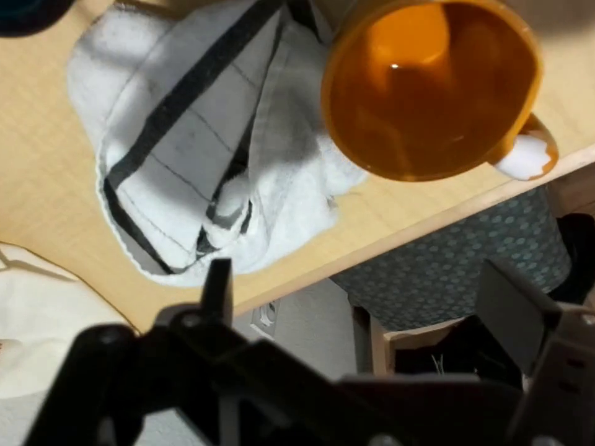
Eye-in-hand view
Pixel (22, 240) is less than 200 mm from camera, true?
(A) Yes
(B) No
B

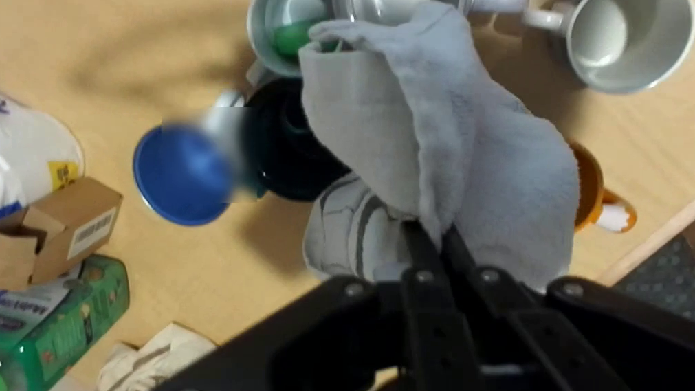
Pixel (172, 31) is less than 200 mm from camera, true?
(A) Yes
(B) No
B

